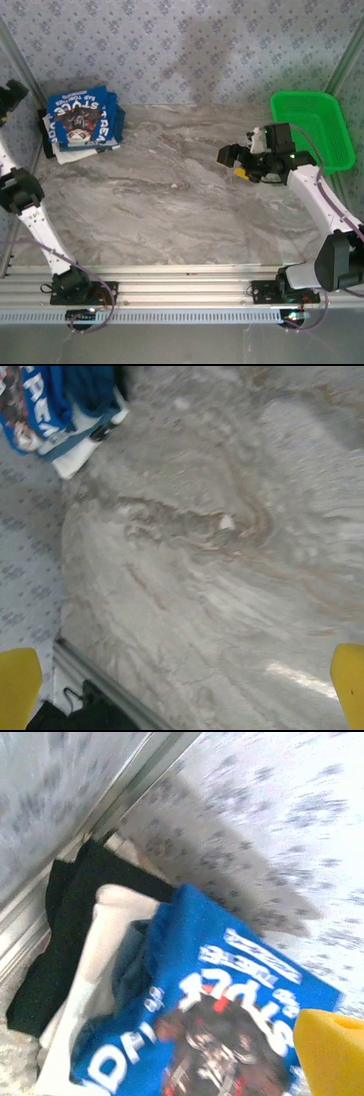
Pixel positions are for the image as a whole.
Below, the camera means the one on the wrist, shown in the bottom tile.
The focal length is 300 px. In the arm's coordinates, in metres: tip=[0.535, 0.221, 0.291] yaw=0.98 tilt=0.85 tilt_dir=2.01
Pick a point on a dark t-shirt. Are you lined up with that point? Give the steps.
Dark t-shirt: pixel (72, 936)
Where the gripper would land if lowered straight down: (20, 1001)
Error right in the image: about 0.041 m
Error up in the image: about 0.067 m
Image right, in the arm's axes = (cos(yaw), sin(yaw)) = (cos(0.98), sin(0.98)) = (0.557, 0.830)
Image up, in the arm's axes = (-sin(yaw), cos(yaw)) = (-0.830, 0.557)
Move = error right * image right + error up * image up = 0.041 * (0.557, 0.830) + 0.067 * (-0.830, 0.557) = (-0.033, 0.071) m
Goal = tip + move = (0.535, 0.221) + (-0.033, 0.071) = (0.502, 0.292) m
Distance to move = sqrt((-0.033)^2 + 0.071^2) = 0.078 m
Lined up (within 0.02 m)? 0.078 >= 0.02, so no
